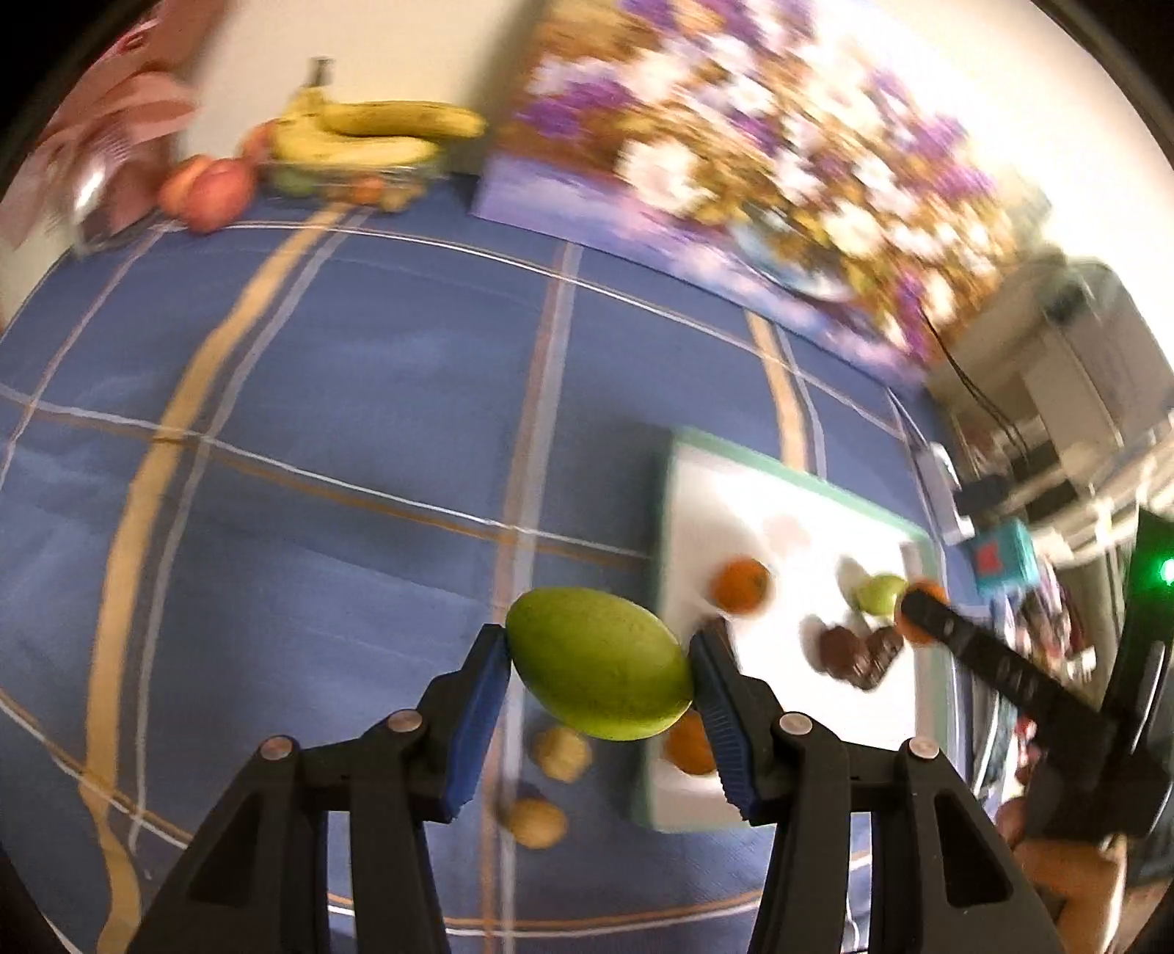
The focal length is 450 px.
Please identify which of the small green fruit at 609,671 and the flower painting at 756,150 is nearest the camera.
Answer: Should be the small green fruit.
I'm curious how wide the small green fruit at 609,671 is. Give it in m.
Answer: 0.034 m
